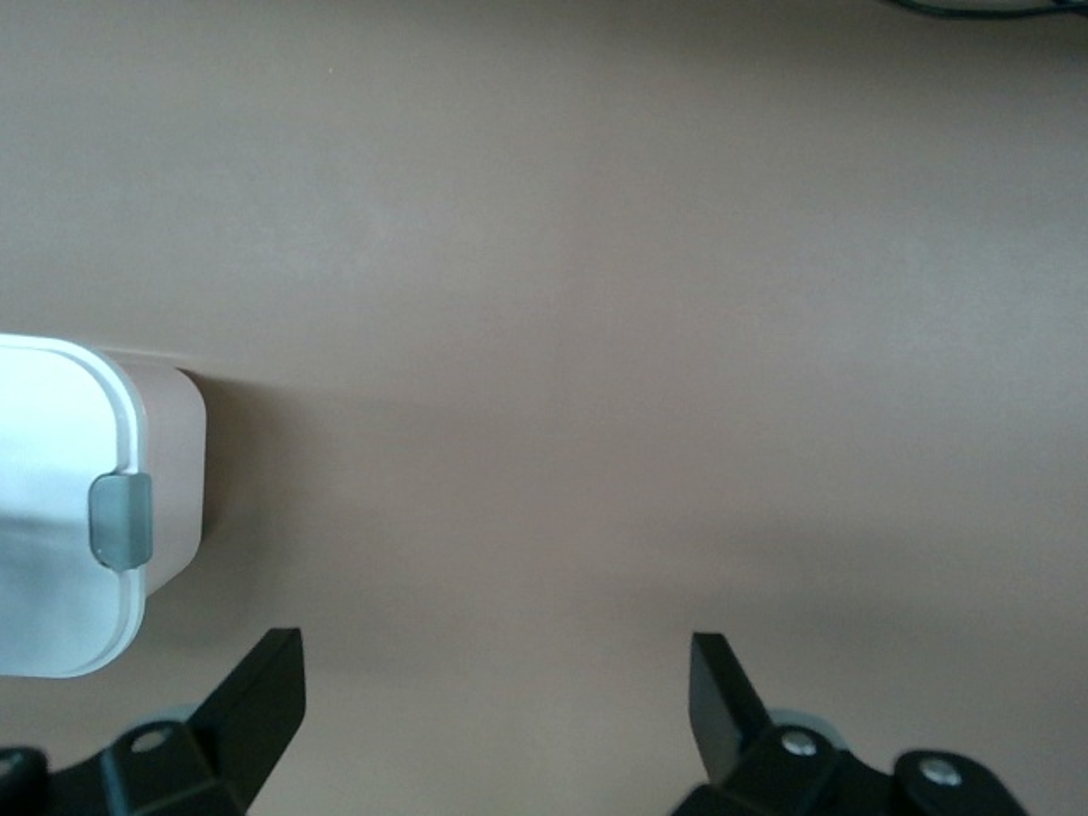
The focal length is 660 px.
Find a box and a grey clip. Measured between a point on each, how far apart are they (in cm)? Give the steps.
Box: at (77, 527), depth ≈ 44.5 cm
Grey clip: at (121, 517), depth ≈ 44.0 cm
Offset in the image plane ≈ 3.5 cm
Depth offset = 44.5 - 44.0 = 0.5 cm
Total distance = √(offset in the image plane² + depth offset²) = √(3.5² + 0.5²) = 3.5 cm
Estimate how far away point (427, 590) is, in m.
0.609
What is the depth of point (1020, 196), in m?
0.562
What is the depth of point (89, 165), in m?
0.572
